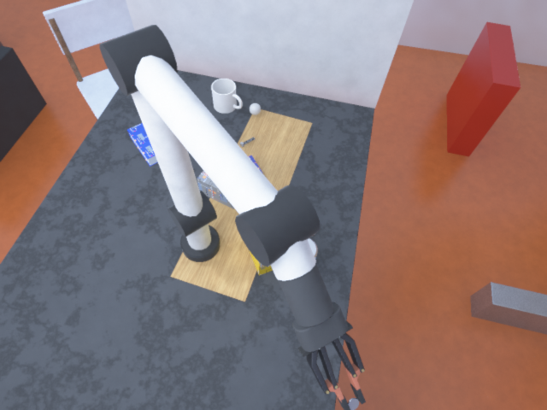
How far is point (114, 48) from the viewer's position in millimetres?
549

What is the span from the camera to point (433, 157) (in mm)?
2505

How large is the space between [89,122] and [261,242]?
247.3cm

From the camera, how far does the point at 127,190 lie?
1147 millimetres

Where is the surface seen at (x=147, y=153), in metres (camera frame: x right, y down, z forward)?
(-0.392, -0.161, 1.181)

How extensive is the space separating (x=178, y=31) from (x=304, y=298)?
120.8 cm

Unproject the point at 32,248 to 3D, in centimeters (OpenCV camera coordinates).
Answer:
(-65.6, 11.8, 103.6)

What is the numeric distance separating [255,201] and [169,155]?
0.288m

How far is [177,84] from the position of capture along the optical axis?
557mm

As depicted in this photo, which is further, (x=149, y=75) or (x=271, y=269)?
(x=271, y=269)

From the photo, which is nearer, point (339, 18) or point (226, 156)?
point (226, 156)

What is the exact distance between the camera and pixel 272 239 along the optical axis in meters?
0.481

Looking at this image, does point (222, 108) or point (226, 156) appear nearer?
point (226, 156)

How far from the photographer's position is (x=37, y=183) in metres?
2.272

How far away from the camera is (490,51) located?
2180mm

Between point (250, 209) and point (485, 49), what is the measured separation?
236.8cm

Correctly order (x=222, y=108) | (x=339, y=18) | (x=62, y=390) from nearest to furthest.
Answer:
(x=62, y=390), (x=339, y=18), (x=222, y=108)

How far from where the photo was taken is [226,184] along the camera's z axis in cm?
52.0

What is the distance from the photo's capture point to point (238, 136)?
4.201 feet

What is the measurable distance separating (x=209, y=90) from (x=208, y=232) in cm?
63.8

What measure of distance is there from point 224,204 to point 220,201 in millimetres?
16

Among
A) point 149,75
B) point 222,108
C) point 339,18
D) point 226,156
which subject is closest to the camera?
point 226,156

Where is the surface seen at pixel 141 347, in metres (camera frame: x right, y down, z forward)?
(-0.317, 0.341, 0.912)
